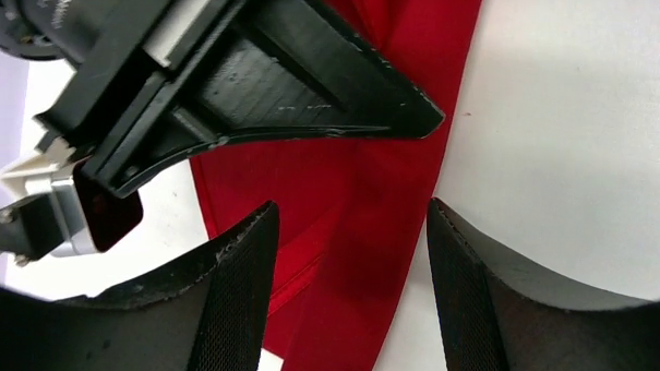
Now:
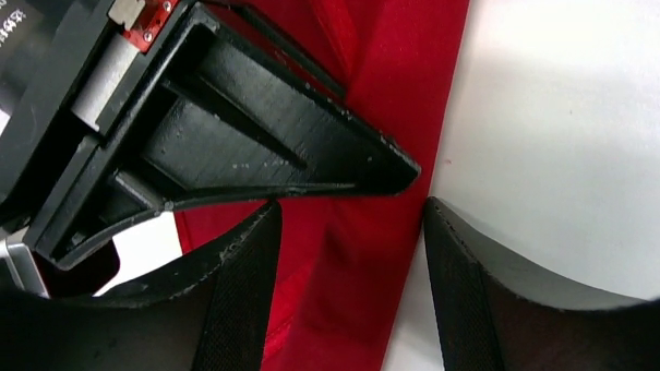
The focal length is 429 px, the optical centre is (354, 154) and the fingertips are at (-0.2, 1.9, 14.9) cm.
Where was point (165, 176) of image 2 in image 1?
[216, 115]
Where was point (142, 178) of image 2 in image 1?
[198, 115]
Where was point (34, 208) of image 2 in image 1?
[99, 138]
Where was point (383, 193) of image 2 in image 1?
[412, 136]
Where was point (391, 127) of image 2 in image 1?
[420, 80]
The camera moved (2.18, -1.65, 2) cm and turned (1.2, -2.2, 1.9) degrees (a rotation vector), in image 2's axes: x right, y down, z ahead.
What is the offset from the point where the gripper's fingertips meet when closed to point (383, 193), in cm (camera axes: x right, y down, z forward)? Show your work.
Match in image 1: (412, 136)
Lens distortion: small
With the camera's turn undone = (412, 136) rotated by (-1.2, 2.2, -1.9) degrees = (428, 143)
Parallax in y = 143 - 193 = -50 px
Pixels from centre = 143 - 154 = -11 px
Depth = (focal length * move down - pixels from centre * move ahead) / parallax = (429 * (-1.65) - (-11) * 2) / (-50) = (-707.85 - (-22)) / (-50) = -685.85 / (-50) = 13.7 cm
Right of the camera = (x - centre x) * depth / focal length = (383 - 354) * 13.7 / 429 = 0.9 cm
Down from the camera = (y - centre y) * depth / focal length = (193 - 154) * 13.7 / 429 = 1.2 cm
From the fingertips = (right, down, depth) - fingertips = (0.9, 1.2, 13.7) - (-0.2, 1.9, 14.9) = (1.1, -0.7, -1.2) cm
Would closing now pinch that exact spot? maybe
